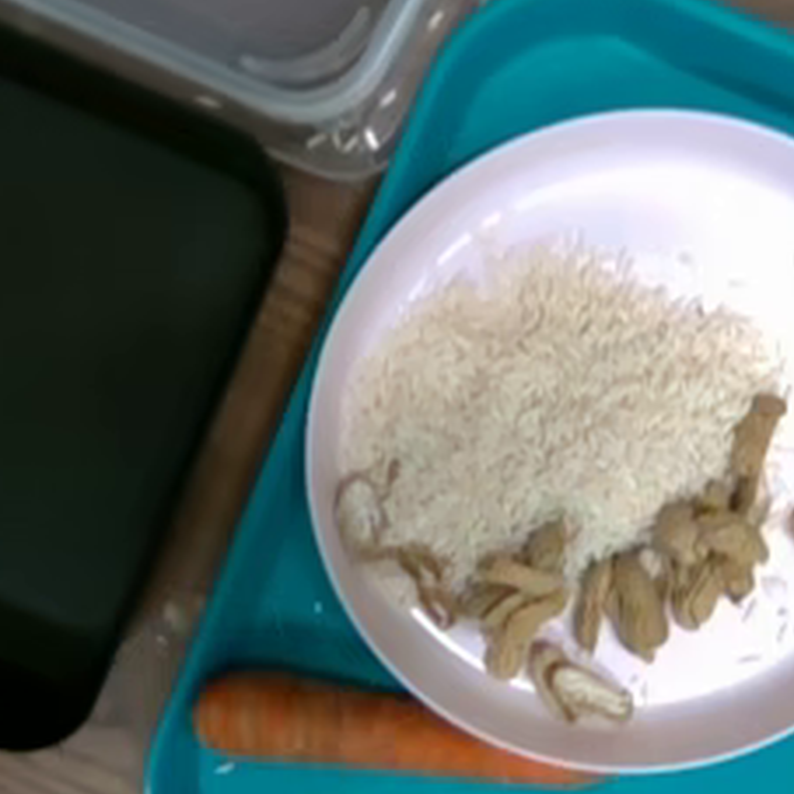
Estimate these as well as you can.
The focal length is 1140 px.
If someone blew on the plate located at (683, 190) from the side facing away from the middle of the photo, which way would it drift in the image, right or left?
left
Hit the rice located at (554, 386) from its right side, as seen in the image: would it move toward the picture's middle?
yes
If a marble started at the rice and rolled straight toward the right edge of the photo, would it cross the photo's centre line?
no
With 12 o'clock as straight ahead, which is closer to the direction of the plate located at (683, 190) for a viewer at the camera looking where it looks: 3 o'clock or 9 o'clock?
3 o'clock
